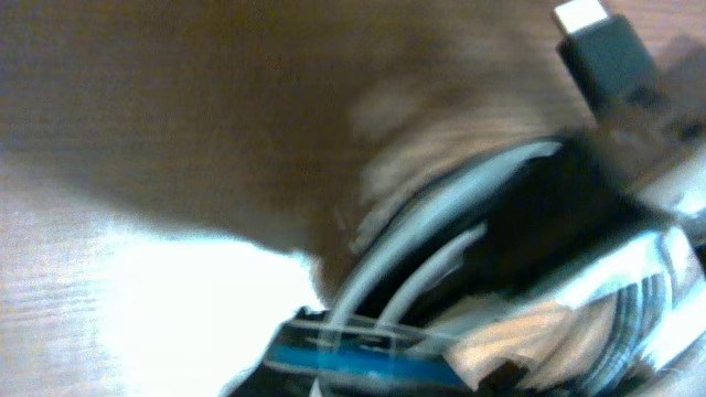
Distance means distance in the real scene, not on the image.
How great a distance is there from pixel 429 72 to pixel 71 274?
0.351ft

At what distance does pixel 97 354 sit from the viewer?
10.3cm

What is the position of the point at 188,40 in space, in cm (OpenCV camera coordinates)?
(-3.6, -3.4, 7.6)

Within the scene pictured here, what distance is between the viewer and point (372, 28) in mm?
87

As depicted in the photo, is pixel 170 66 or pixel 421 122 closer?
pixel 170 66

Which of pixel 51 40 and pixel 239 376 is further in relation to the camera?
pixel 239 376

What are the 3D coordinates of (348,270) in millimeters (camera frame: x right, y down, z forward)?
(-2, 23, 118)

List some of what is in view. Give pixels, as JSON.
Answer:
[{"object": "plug", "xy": [602, 44]}]

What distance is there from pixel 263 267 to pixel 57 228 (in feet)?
0.167

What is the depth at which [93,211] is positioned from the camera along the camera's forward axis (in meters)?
0.085

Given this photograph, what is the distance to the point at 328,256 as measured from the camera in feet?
0.371

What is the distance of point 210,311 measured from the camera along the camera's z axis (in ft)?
0.356

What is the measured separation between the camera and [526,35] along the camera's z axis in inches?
3.95

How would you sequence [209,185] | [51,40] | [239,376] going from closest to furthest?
[51,40], [209,185], [239,376]

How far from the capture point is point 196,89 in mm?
81

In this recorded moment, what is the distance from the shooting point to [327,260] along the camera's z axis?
0.114 meters

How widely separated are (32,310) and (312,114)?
8.8 cm

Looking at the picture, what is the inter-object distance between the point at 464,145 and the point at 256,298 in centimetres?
8.0
